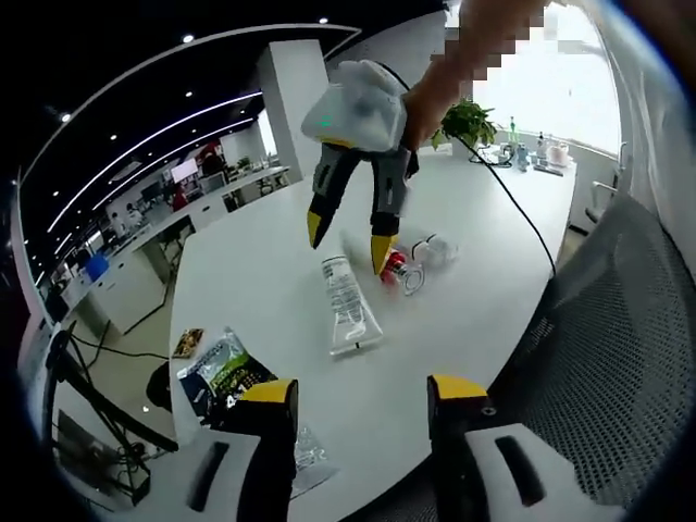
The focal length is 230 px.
Estimate the distance between the camera and the white table at (x=261, y=272). 1.4 ft
Determine the additional camera distance of the surface at (x=296, y=125) over the surface at (x=512, y=125). 4.1 ft
Which is nearer to the camera, would you say: the surface at (x=296, y=87) or the surface at (x=482, y=95)? The surface at (x=482, y=95)
The surface at (x=315, y=157) and the surface at (x=252, y=259): which of them is farther from the lens? The surface at (x=315, y=157)
